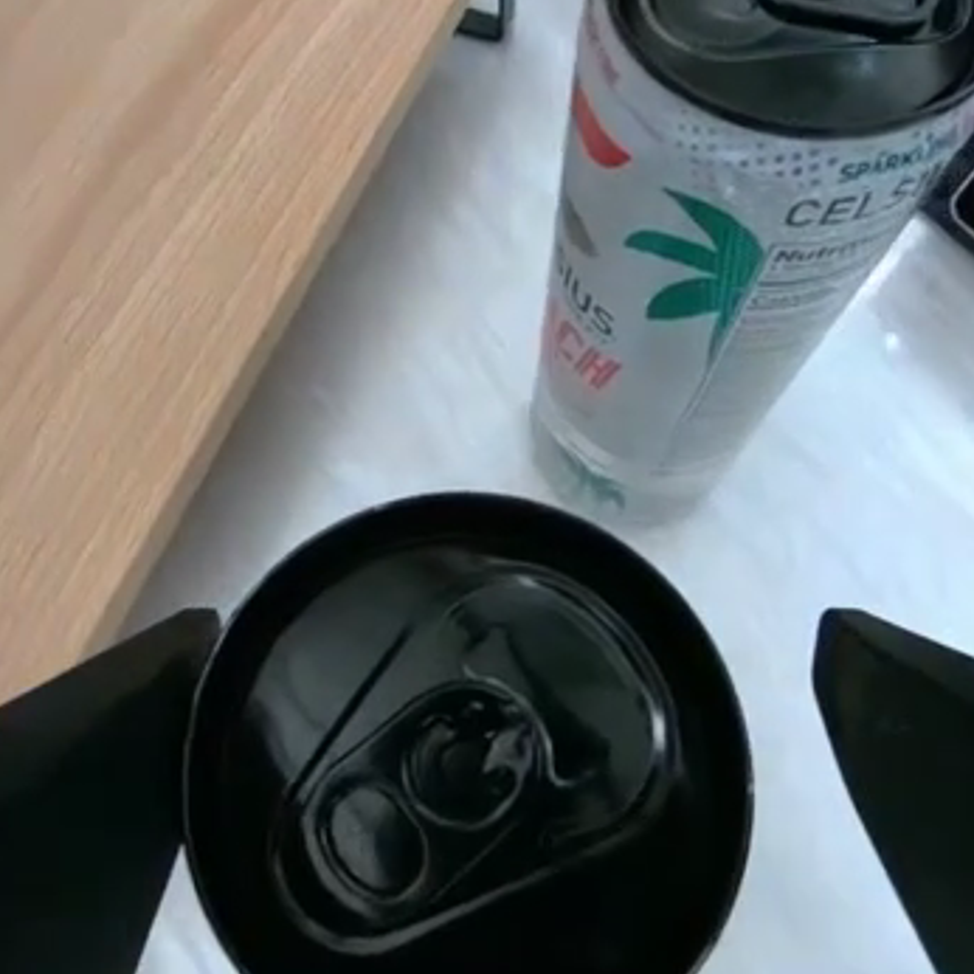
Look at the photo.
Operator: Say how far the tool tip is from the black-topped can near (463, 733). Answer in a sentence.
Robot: Distance from the claw tips to the black-topped can near (463, 733) is estimated at 1.9 cm.
